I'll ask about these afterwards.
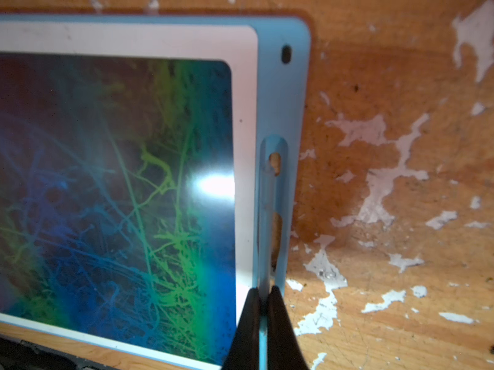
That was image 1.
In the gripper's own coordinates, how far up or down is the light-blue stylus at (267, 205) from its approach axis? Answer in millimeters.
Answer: The up/down move of the end effector in its own frame that lines it up with the light-blue stylus at (267, 205) is 40mm up.
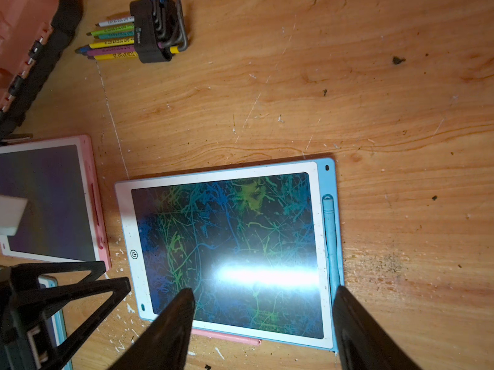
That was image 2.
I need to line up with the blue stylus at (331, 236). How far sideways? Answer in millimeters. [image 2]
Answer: Measured left/right from the fingertips, the blue stylus at (331, 236) sits 63mm to the right.
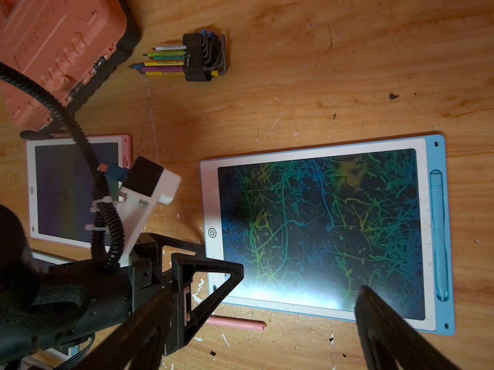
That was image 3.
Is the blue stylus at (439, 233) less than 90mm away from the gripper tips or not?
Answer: no
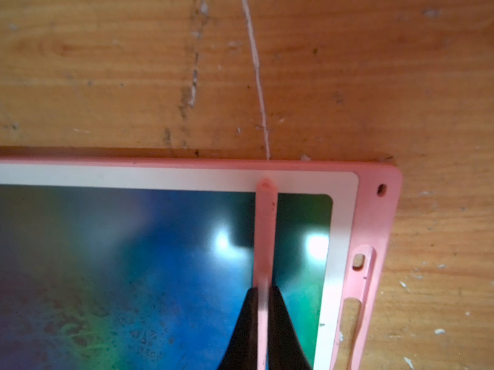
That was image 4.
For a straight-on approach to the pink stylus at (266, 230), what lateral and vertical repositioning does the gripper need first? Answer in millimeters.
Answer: Before approaching the pink stylus at (266, 230), the arm must first move 0mm to the left and 31mm up.
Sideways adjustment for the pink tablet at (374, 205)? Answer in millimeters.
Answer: The left/right gap between the gripper fingers and the pink tablet at (374, 205) measures 44mm to the right.
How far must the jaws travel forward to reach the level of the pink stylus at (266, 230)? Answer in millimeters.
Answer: Looking down the gripper's axis, the fingertips are behind the pink stylus at (266, 230) by 8mm.
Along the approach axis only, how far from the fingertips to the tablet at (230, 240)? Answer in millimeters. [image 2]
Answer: For the fingertips to be even with the tablet at (230, 240), the arm must advance 123mm.
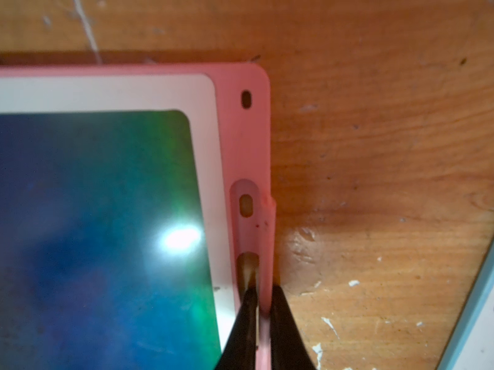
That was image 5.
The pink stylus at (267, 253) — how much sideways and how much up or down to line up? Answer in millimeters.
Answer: You point straight at the pink stylus at (267, 253) after moving 0mm to the right and 27mm up.
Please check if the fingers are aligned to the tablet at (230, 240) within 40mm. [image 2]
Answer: no
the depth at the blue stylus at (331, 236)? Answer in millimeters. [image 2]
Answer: The distance between the lens and the blue stylus at (331, 236) is 201mm.
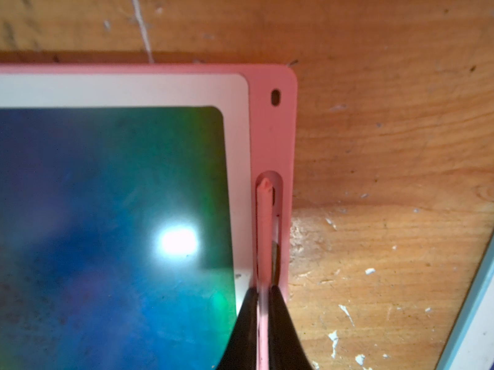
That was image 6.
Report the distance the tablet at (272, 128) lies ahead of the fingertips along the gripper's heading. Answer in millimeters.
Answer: Along the gripper's pointing direction, the tablet at (272, 128) lies ahead of the fingertips by 7mm.
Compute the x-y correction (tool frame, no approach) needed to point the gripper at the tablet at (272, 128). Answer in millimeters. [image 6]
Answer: The alignment correction needed for the tablet at (272, 128) in the gripper's own frame is 2mm to the right and 72mm up.
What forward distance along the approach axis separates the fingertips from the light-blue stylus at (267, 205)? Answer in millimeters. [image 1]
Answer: Looking down the gripper's axis, the fingertips are behind the light-blue stylus at (267, 205) by 12mm.
